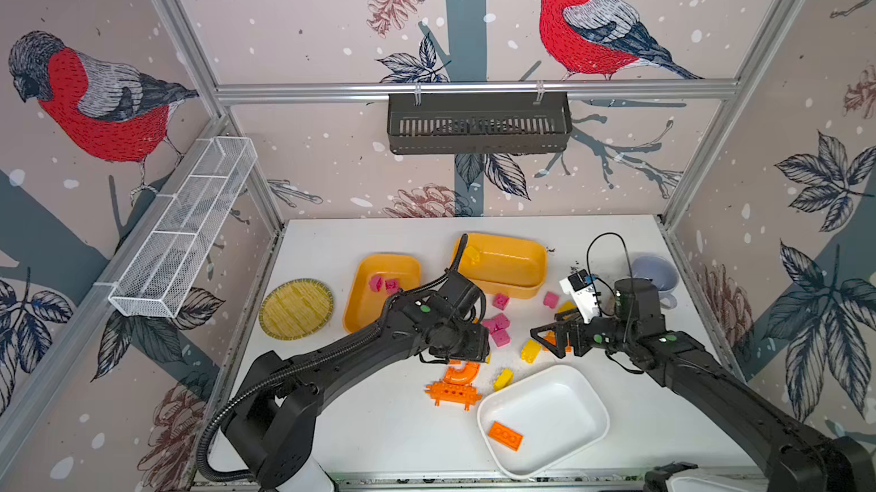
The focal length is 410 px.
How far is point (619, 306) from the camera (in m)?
0.693
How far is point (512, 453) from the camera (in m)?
0.813
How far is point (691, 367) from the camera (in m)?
0.563
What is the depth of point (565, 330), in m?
0.734
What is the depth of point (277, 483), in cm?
46.7
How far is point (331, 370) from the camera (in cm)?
48.2
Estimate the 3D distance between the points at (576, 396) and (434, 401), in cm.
30.7
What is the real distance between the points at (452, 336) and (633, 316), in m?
0.295
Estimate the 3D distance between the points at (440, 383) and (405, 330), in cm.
37.8
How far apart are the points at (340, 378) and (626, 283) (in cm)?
48.6
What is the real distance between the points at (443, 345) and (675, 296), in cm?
63.4
